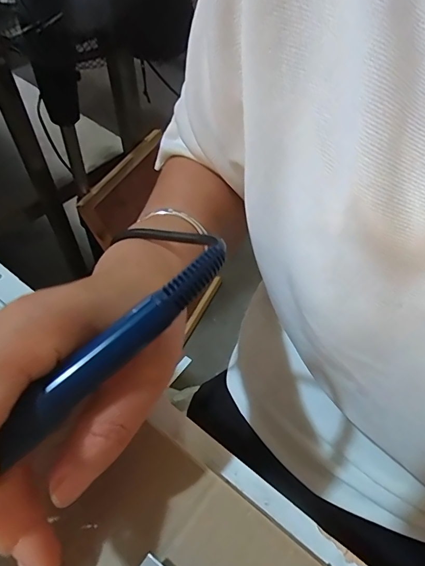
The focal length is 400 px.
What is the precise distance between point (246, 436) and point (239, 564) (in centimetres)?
19.7

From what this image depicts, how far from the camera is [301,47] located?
191mm

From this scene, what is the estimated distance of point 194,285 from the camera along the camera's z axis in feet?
0.485

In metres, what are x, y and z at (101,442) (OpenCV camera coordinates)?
(-0.038, 0.056, 0.137)

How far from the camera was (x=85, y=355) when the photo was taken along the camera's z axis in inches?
5.35

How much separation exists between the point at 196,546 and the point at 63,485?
0.212 feet

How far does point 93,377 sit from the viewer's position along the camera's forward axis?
0.448 ft

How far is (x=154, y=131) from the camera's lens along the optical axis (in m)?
0.944

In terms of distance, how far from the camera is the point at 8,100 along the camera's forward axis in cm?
73.3

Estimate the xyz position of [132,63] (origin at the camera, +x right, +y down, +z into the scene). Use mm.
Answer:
(-147, -407, 815)

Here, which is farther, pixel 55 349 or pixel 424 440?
pixel 424 440

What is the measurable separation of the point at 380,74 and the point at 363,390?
0.162 metres

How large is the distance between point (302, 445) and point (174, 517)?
0.554 ft

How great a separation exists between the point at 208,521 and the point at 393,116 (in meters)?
0.189

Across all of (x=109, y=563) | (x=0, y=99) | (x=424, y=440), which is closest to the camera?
(x=109, y=563)

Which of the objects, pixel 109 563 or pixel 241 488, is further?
pixel 241 488

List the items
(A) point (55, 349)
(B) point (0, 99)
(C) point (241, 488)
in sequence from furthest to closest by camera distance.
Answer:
1. (B) point (0, 99)
2. (C) point (241, 488)
3. (A) point (55, 349)

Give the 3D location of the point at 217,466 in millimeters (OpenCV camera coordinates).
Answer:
(3, 92, 190)

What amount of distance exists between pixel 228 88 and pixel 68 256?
2.676 feet

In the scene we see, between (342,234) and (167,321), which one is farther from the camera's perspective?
(342,234)

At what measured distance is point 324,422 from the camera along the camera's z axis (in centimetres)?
29.4

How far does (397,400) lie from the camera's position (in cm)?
21.4

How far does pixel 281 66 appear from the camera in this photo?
200mm
